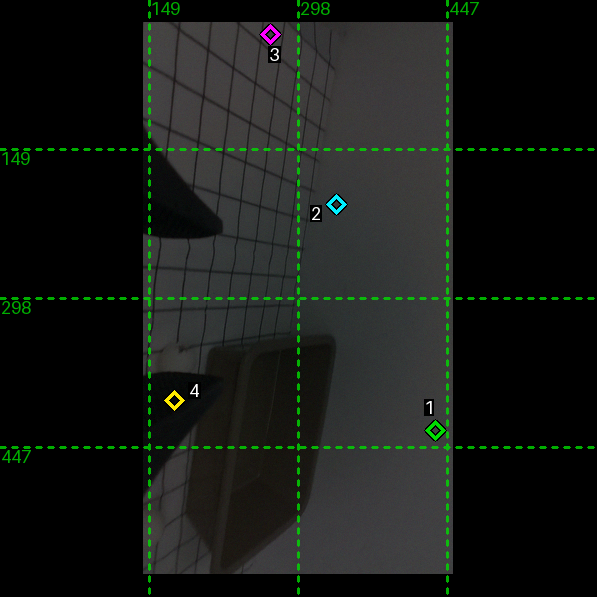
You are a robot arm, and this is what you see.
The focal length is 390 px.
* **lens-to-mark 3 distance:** 19 inches
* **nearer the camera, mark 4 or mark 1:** Mark 4
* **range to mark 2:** 25 inches
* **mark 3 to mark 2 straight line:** 10 inches
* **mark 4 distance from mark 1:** 20 inches
